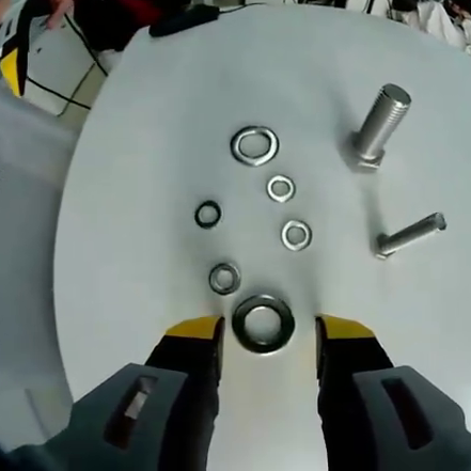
1. open gripper how much for the small washer at <222, 278>? Answer in millimeters.
19 millimetres.
2. What distance separates the large washer at <264, 323> from the small washer at <222, 278>? Answer in millimeters.
37 millimetres.
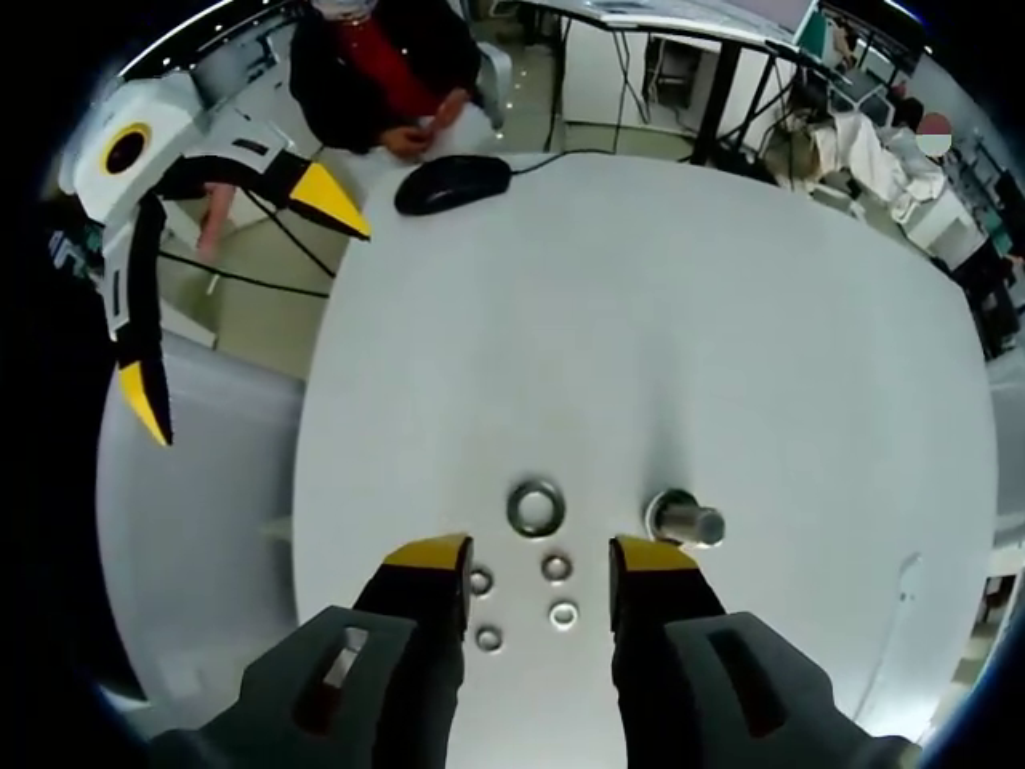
3. open gripper how much for the large washer? Answer in millimeters.
35 millimetres.
4. What distance separates the large washer at <535, 508> from the bolt at <686, 518>? Answer in millimeters.
91 millimetres.
